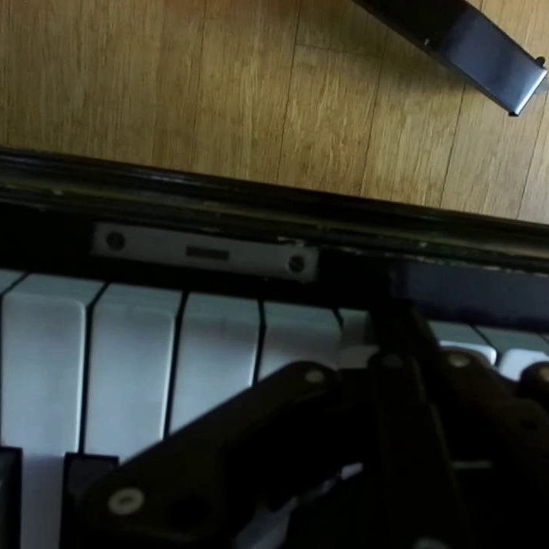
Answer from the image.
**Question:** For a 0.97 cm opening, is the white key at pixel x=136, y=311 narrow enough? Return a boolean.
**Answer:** False

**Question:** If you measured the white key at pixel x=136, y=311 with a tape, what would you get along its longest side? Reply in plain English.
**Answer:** Roughly 5.0 cm at its longest.

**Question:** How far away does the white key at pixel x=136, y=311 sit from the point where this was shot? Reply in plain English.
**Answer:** The camera is 15.4 cm from the white key at pixel x=136, y=311.

